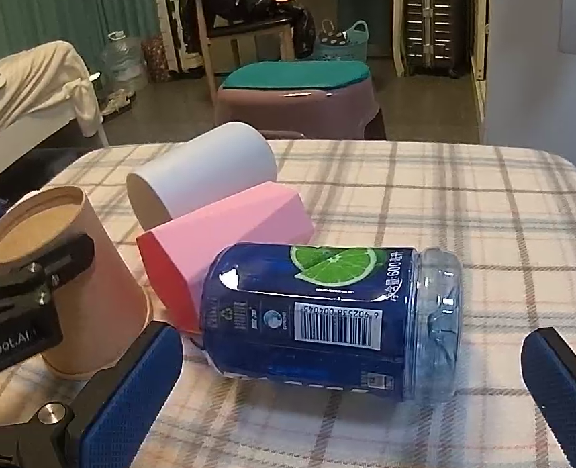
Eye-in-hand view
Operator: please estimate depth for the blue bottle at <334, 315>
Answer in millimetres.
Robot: It's about 153 millimetres away.
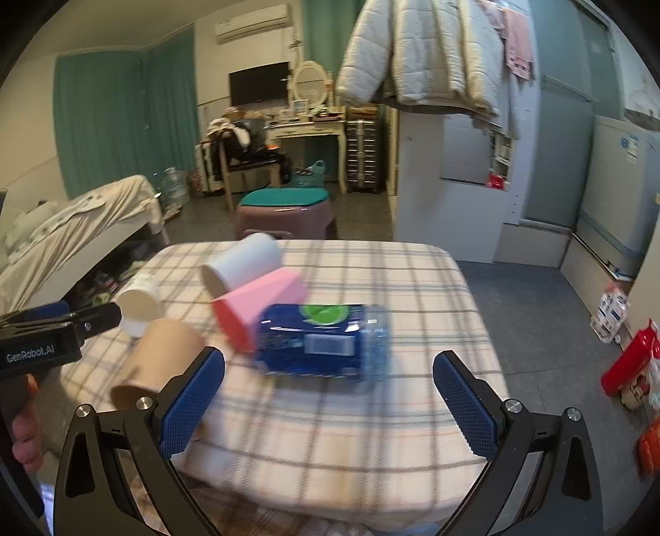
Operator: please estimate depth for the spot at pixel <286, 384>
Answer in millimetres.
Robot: It's about 221 millimetres away.
